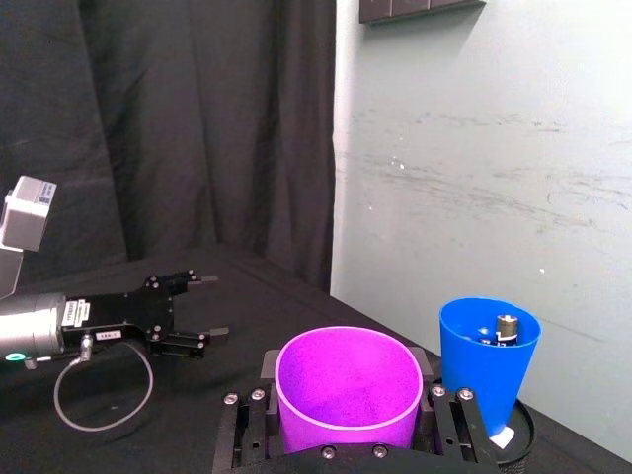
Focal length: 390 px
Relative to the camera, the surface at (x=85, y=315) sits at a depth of 0.37m.
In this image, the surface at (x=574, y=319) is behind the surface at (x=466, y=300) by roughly 0.36m.
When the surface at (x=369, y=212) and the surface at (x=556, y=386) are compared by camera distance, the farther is the surface at (x=369, y=212).
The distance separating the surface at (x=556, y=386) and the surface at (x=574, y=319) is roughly 0.14m.
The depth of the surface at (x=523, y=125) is 0.64m.
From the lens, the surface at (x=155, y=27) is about 0.71m away.
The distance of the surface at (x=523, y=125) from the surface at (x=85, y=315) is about 0.68m.
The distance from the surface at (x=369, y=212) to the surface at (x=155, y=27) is 0.59m.
